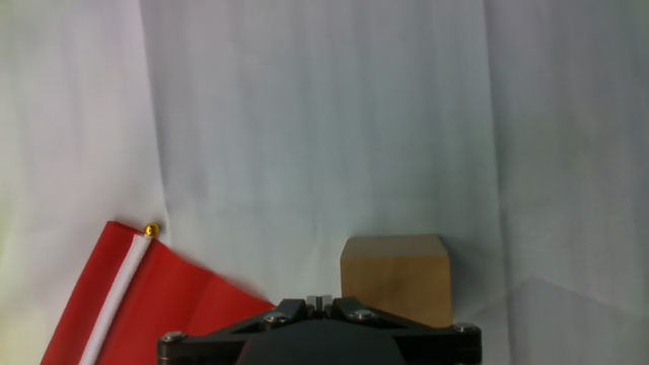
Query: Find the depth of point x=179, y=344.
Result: 11.7 centimetres
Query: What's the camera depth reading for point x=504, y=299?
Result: 29.6 centimetres
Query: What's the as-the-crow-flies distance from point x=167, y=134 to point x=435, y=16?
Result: 19.0 centimetres
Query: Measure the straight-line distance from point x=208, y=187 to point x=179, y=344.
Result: 19.9 centimetres
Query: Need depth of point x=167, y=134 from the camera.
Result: 30.8 centimetres
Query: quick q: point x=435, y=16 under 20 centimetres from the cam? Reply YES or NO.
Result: NO
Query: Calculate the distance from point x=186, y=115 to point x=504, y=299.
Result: 24.0 centimetres
